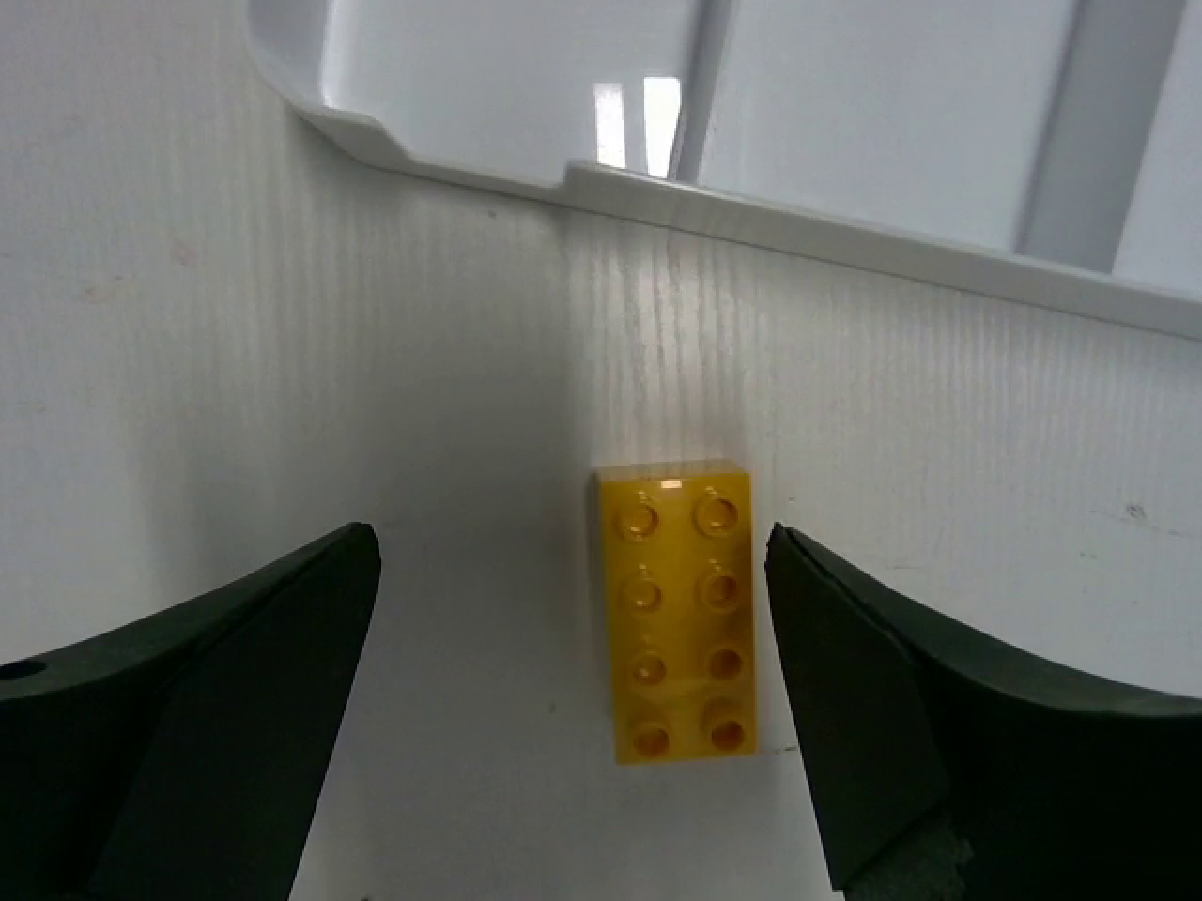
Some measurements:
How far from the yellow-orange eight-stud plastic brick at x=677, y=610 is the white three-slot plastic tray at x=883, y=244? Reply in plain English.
Straight-line distance, the white three-slot plastic tray to the yellow-orange eight-stud plastic brick: 8.3 cm.

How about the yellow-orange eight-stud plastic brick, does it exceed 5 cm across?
no

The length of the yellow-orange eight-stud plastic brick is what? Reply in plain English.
The true length of the yellow-orange eight-stud plastic brick, not its pixel size, is 6.4 cm.

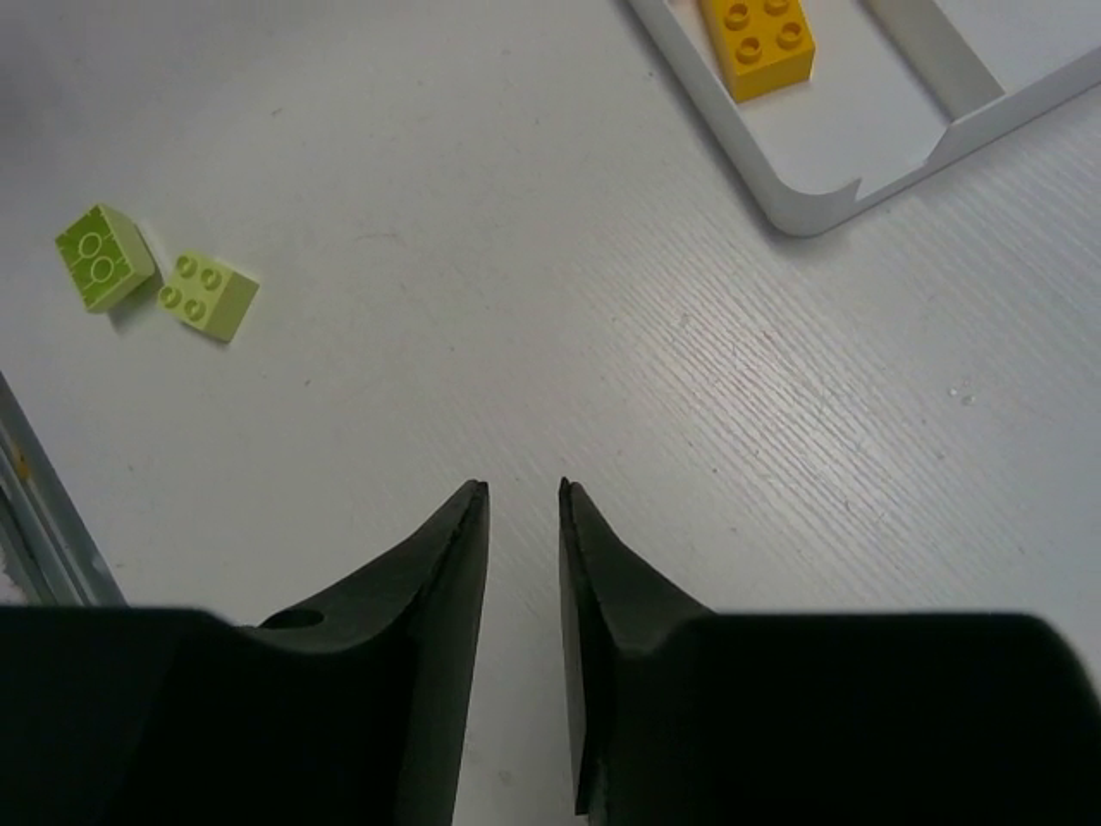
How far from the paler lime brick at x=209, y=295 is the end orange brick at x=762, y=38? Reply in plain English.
Straight-line distance, the end orange brick at x=762, y=38 to the paler lime brick at x=209, y=295: 26.3 cm.

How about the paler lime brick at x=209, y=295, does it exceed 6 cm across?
no

